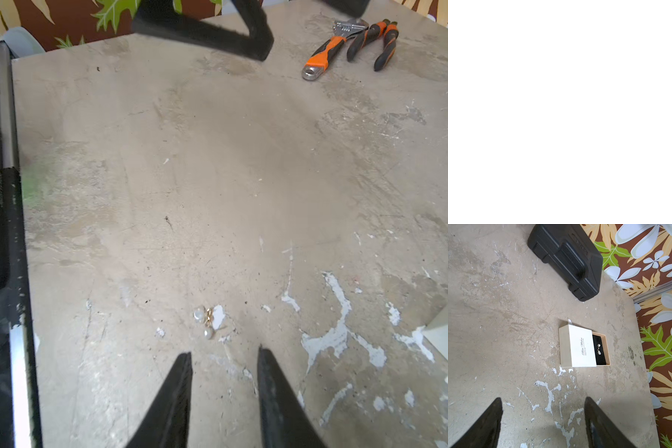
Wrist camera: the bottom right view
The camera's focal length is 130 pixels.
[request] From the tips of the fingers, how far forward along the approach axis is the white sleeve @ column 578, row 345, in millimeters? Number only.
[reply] 189
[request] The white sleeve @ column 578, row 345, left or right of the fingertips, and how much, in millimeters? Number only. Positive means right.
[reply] 77
